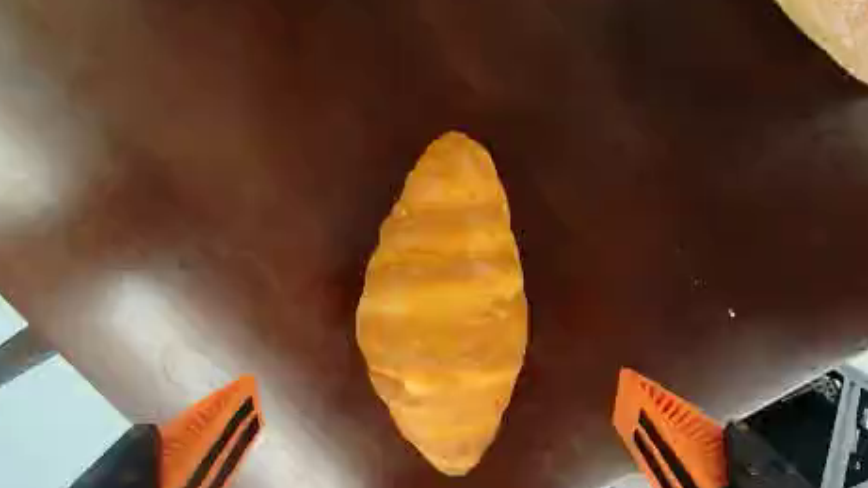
Measure the width of the golden croissant from the image.
6.2 centimetres.

how long the golden croissant is?
11.8 centimetres.

Tell me the distance from the camera to the golden croissant.
15.9 centimetres.

